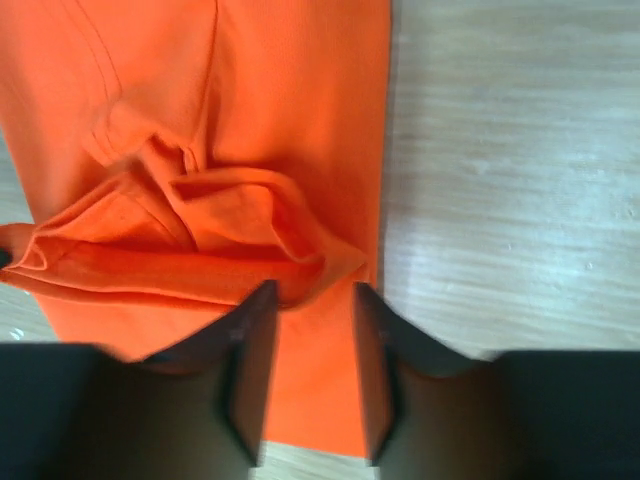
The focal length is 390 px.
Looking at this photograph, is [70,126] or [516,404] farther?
[70,126]

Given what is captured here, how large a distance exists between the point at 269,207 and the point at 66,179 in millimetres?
119

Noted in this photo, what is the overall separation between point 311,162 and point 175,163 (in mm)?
60

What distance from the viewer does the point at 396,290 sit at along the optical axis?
19.2cm

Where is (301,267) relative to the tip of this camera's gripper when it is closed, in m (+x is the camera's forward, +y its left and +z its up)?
(0.020, 0.006, 0.006)

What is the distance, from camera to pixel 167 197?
17.7cm

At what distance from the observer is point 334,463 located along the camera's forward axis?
0.264 meters

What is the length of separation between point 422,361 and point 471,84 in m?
0.116

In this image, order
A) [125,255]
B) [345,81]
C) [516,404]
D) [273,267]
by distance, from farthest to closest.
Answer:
[125,255], [273,267], [345,81], [516,404]

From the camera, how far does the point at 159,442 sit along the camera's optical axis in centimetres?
5.1

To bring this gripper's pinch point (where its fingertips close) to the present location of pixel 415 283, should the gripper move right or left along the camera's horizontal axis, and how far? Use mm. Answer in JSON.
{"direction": "right", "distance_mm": 48}

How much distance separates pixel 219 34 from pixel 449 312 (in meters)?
0.158

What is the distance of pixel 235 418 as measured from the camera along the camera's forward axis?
79mm

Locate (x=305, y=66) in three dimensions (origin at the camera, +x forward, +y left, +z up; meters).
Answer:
(0.151, 0.006, 0.067)

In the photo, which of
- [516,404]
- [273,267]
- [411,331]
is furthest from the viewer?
[273,267]

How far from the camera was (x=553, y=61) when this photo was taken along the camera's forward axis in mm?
135

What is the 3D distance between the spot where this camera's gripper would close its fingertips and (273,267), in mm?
30

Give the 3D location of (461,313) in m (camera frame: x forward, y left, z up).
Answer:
(0.186, -0.067, -0.035)

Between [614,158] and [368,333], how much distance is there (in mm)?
114

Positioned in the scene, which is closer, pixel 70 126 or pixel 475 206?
pixel 475 206

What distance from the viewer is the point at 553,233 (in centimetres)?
15.8

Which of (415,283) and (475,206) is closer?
(475,206)

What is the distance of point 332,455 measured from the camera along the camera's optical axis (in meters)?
0.261

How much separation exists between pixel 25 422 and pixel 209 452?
4.6cm

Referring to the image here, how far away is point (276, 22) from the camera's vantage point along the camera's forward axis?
0.478 feet

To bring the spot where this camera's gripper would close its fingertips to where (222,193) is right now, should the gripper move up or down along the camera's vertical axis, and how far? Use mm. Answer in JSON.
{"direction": "up", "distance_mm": 38}

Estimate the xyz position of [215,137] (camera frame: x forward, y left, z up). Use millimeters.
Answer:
(169, 46, 44)
